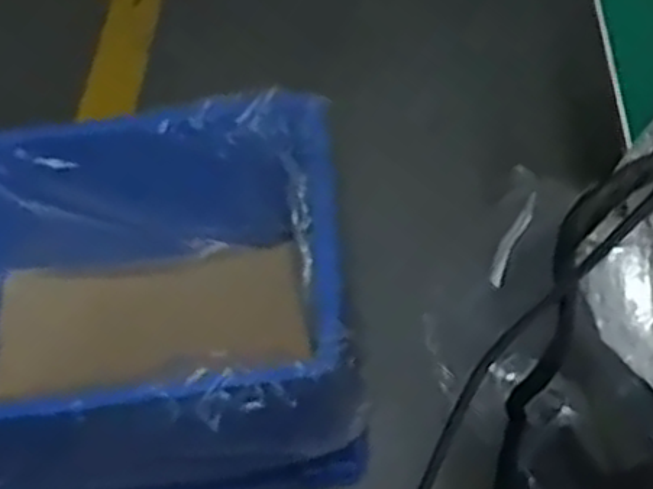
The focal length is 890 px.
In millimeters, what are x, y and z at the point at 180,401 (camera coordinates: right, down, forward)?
(-147, 162, 942)

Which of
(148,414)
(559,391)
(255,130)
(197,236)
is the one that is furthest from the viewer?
(197,236)

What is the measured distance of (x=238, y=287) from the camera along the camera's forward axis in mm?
1405

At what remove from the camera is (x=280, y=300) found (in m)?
1.405

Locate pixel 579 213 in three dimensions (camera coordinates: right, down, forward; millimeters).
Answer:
(107, -13, 369)

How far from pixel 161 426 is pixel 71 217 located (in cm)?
47.6

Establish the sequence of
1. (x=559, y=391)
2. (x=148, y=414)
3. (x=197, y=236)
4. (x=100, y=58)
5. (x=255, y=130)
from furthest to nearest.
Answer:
(x=100, y=58)
(x=197, y=236)
(x=255, y=130)
(x=148, y=414)
(x=559, y=391)

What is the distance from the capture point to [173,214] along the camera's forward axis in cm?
135.7

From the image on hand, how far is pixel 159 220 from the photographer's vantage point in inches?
53.49

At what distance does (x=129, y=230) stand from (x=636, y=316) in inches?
42.65

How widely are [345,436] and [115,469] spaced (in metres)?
0.253

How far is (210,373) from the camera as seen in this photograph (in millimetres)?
953

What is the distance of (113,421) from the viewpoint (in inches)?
37.53

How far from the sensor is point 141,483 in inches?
42.47

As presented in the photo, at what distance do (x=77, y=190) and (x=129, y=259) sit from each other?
12.8cm

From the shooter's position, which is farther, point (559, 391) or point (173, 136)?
point (173, 136)

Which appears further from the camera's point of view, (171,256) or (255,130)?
(171,256)

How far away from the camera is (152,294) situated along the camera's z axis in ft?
4.595

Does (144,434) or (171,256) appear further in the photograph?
(171,256)

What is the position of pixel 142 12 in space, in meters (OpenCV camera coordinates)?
(-0.381, -0.491, 2.017)

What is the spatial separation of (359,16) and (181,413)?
1.432 meters

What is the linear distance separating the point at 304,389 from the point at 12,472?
0.329 meters

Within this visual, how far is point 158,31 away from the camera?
2.036 m
